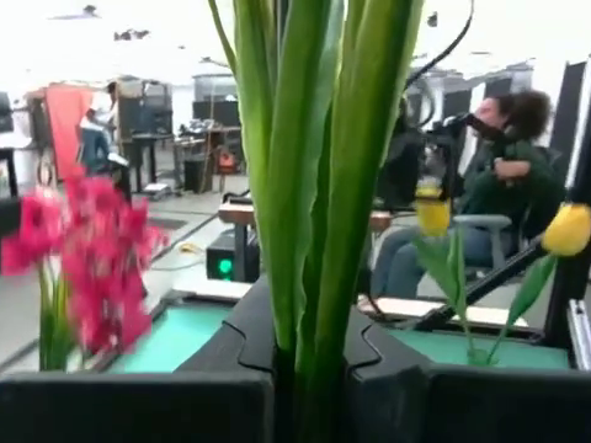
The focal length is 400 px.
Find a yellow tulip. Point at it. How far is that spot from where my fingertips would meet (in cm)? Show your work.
Where the fingertips would meet: at (289, 294), depth: about 11.0 cm
Yellow tulip: at (568, 233), depth: about 34.8 cm
Ahead = object depth - fingertip depth = 34.8 - 11.0 = 23.8 cm
Right of the fingertips: about 26.8 cm
Down from the fingertips: about -1.2 cm
Distance = sqrt(ahead^2 + right^2 + down^2) = sqrt(23.8^2 + 26.8^2 + (-1.2)^2) = 35.9 cm
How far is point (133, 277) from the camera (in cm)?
25.6
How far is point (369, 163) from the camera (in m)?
0.067
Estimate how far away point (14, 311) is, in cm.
277.9
